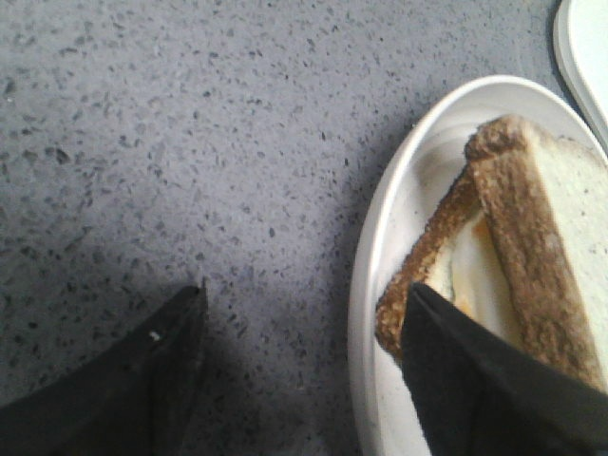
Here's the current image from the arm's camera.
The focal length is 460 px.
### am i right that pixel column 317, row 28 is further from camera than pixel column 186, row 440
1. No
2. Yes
2

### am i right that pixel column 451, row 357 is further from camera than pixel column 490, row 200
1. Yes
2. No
2

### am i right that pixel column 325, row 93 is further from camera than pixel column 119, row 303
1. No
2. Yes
2

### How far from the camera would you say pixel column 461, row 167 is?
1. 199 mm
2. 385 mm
1

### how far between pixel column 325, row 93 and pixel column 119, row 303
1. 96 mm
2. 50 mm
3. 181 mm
1

